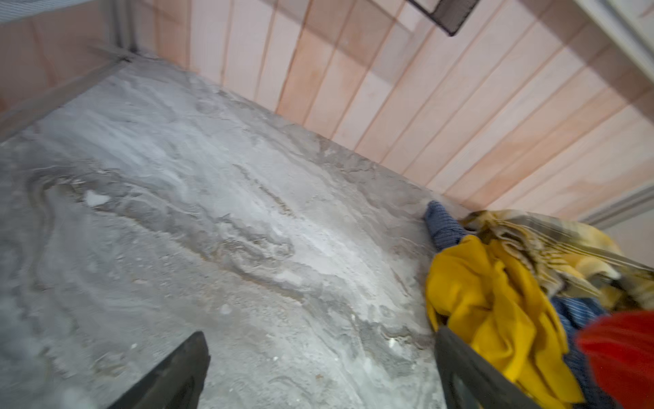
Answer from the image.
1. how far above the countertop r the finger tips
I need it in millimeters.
~175 millimetres
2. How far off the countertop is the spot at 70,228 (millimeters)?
~0 millimetres
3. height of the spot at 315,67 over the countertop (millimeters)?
~100 millimetres
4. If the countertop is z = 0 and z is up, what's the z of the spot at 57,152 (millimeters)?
~0 millimetres
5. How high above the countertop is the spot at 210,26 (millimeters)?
~74 millimetres
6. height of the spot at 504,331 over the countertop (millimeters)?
~107 millimetres
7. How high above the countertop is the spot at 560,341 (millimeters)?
~121 millimetres
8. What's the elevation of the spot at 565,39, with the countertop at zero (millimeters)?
~329 millimetres
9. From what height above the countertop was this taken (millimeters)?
~270 millimetres
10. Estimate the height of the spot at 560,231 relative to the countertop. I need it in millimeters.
~141 millimetres
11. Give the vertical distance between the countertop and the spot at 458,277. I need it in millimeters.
~74 millimetres
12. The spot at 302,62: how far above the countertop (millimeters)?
~97 millimetres
